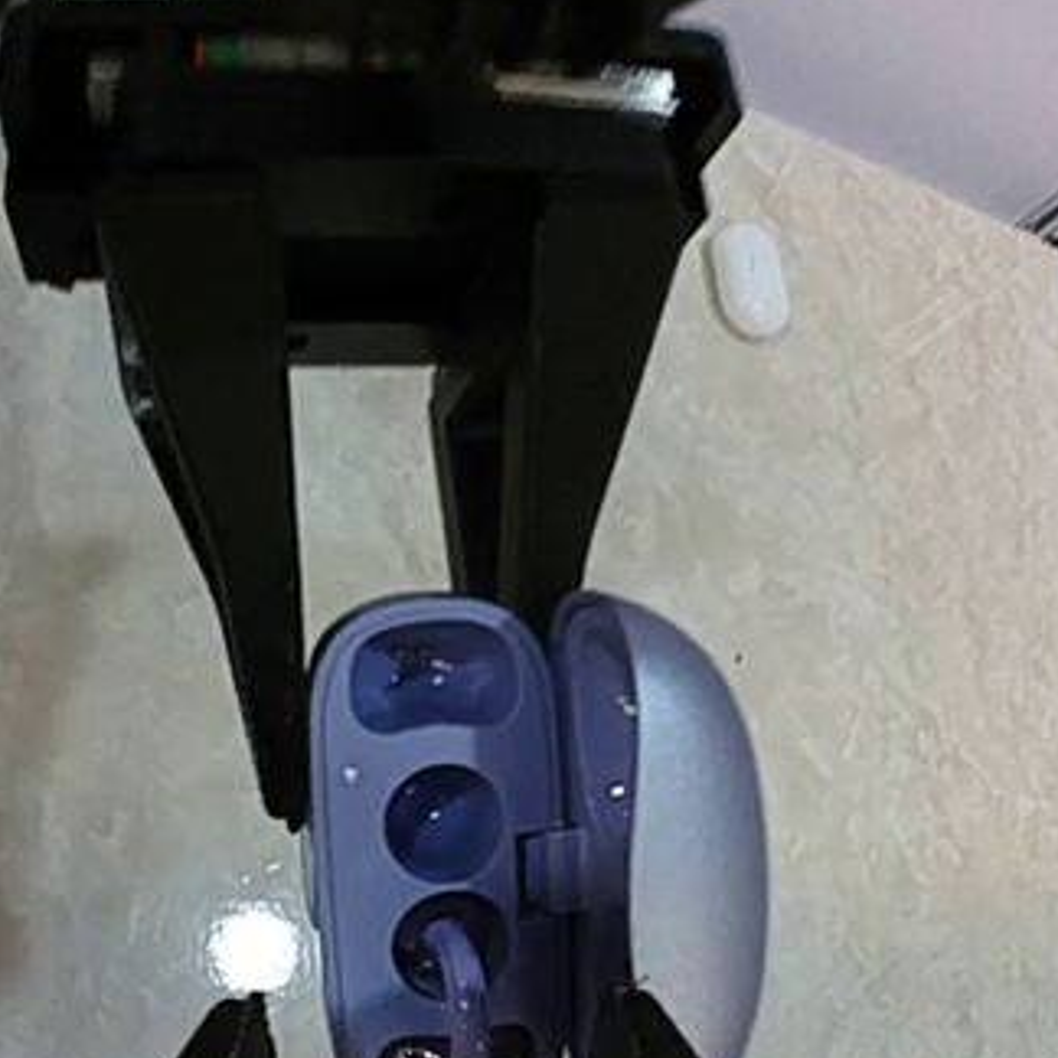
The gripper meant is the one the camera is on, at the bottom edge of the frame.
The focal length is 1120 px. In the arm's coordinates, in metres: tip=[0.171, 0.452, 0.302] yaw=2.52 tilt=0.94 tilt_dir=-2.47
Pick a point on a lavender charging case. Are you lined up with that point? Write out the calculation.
Lavender charging case: at (556, 801)
Where the gripper would land, going straight down: (369, 1038)
Error right in the image ≈ 0.017 m
Error up in the image ≈ 0.026 m
Image right, in the arm's axes = (cos(yaw), sin(yaw)) = (cos(2.52), sin(2.52)) = (-0.813, 0.582)
Image up, in the arm's axes = (-sin(yaw), cos(yaw)) = (-0.582, -0.813)
Move = error right × image right + error up × image up = 0.017 × (-0.813, 0.582) + 0.026 × (-0.582, -0.813) = (-0.029, -0.011) m
Target = tip + move = (0.171, 0.452) + (-0.029, -0.011) = (0.142, 0.441) m
Distance to move = √((-0.029)² + (-0.011)²) = 0.031 m
Lined up (within 0.02 m)? 0.031 ≥ 0.02, so no
